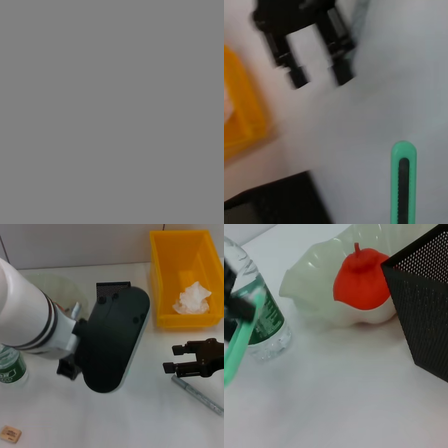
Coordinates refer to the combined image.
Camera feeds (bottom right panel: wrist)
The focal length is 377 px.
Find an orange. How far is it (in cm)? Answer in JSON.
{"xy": [362, 280], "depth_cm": 40.8}
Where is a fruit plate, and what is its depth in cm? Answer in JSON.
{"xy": [315, 282], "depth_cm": 51.3}
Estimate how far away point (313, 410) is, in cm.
35.2
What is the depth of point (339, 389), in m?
0.362
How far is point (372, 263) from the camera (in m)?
0.412
